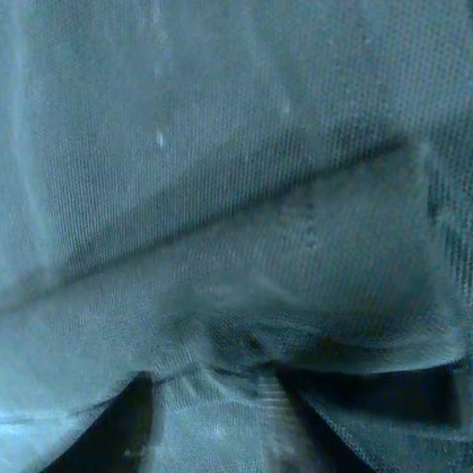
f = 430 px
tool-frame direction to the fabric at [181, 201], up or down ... up
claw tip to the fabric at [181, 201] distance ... 44 millimetres
